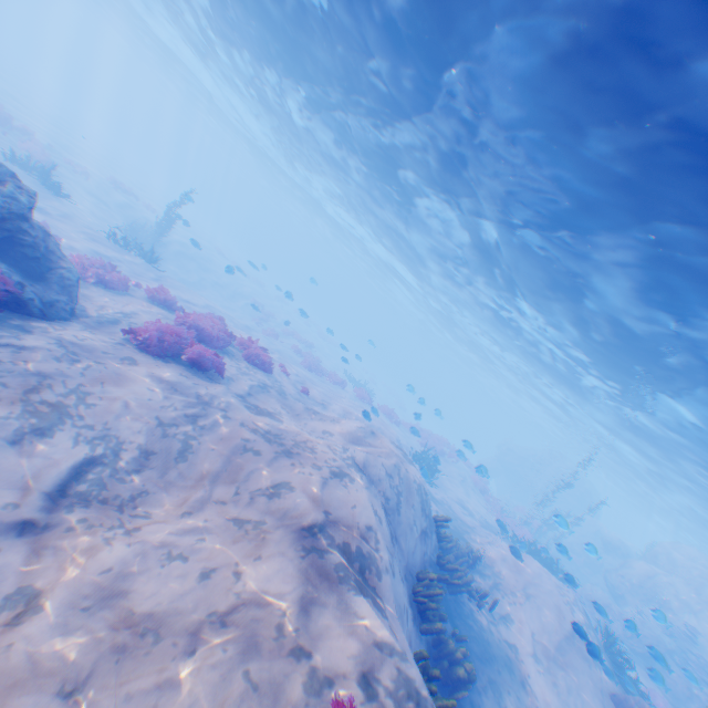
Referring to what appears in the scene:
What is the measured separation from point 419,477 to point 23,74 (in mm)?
65181

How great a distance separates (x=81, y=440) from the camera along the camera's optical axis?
5473 millimetres

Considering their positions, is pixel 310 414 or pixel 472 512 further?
pixel 472 512

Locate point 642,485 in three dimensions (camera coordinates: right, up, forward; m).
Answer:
(30.60, -13.92, 37.59)

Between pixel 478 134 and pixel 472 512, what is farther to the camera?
pixel 472 512

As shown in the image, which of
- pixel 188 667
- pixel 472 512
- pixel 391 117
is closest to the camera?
pixel 188 667

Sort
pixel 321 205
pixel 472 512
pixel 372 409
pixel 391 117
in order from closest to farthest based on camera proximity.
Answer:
pixel 391 117
pixel 372 409
pixel 472 512
pixel 321 205

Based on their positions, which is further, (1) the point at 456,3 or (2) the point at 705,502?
(2) the point at 705,502

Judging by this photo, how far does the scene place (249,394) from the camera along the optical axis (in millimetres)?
10328

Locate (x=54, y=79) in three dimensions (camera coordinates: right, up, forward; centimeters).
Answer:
(-6007, 5518, 7106)

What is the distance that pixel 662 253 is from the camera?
33.5ft

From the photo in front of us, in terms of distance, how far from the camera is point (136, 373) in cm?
751

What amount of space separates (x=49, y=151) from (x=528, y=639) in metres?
36.4

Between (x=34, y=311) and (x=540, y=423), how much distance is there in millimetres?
61984

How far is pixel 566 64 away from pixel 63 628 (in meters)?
12.5

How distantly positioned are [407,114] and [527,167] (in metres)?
5.53

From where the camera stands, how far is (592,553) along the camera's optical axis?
1223 cm

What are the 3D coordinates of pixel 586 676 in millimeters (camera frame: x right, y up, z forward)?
(7277, -10077, 11062)

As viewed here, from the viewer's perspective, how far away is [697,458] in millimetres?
20562

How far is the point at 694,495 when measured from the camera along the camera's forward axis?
2680 centimetres

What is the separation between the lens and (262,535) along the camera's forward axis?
4.82 meters

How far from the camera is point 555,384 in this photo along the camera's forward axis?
3042cm

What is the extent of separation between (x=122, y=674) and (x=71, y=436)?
3.67m
